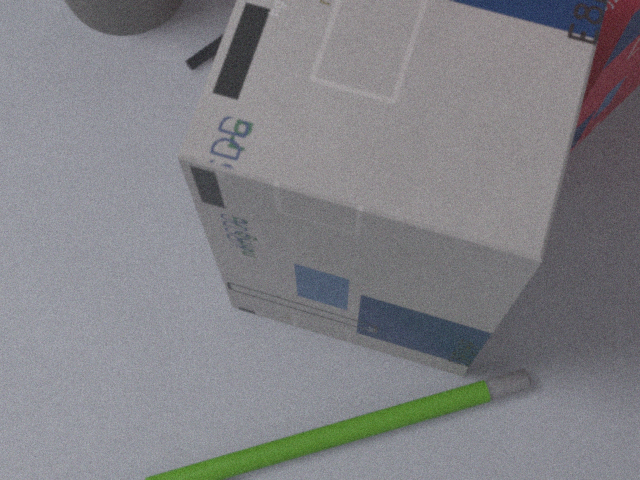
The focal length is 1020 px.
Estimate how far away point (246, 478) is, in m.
0.323
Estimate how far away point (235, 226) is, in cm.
25.0
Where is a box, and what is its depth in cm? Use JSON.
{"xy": [388, 162], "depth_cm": 21.4}
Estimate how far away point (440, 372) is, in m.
0.333
